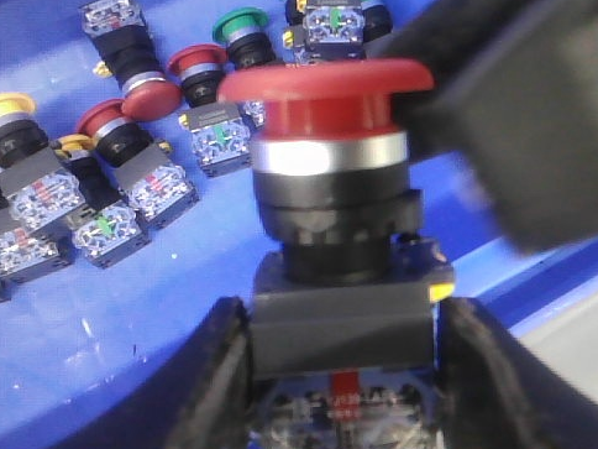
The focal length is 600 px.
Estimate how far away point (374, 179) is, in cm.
9.7
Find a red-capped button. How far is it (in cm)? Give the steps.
Location: (336, 99)
Endpoints: (324, 65), (329, 138)
Size in pixels = √((329 − 324)² + (138 − 65)²) = 73 px
True size ≈ 1.1 cm
Distance from the camera = focal length × true size / size in pixels = 600 × 1.1 / 73 = 9.0 cm
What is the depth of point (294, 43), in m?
0.384
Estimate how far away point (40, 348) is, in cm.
35.4
